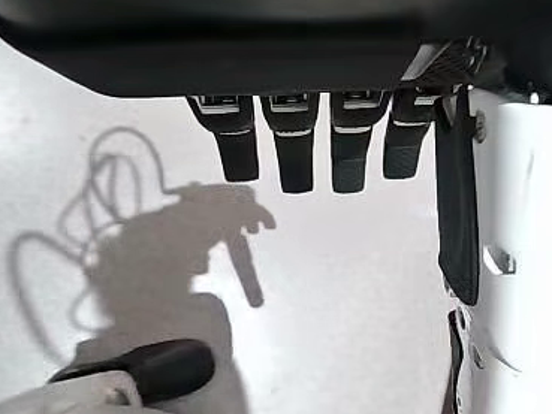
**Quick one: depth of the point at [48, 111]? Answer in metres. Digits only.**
0.669

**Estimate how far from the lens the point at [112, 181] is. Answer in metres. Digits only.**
0.669

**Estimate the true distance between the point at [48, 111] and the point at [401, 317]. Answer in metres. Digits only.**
0.559

